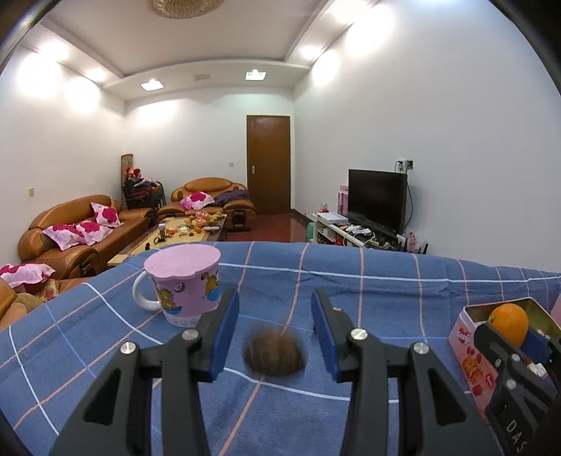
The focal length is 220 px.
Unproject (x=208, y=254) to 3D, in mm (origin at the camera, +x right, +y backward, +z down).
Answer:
(-84, -270, 19)

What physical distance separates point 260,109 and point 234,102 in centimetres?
56.4

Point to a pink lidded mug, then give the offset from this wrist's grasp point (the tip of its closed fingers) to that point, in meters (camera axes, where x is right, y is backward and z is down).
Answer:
(184, 286), offset (-0.101, -0.094, 0.018)

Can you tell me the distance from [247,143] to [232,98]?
1065mm

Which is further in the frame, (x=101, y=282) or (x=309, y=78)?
(x=309, y=78)

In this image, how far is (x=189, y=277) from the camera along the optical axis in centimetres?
21.7

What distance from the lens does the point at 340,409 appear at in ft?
0.445

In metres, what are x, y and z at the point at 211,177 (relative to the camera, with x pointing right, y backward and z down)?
(-1.153, -3.773, -1.155)

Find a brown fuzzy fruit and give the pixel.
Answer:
(274,355)

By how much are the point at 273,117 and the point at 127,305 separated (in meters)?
4.516

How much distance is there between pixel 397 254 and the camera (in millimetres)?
295

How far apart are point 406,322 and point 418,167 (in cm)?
151.3

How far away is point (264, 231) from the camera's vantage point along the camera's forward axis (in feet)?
11.251

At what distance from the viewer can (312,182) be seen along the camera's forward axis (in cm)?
342.1

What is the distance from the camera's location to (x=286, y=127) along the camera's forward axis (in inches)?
159.07

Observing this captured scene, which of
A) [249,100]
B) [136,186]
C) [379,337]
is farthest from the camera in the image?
[249,100]

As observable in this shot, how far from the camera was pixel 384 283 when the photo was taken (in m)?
0.268

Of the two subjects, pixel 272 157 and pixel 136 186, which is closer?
pixel 136 186

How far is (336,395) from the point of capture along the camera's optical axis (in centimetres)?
15.2
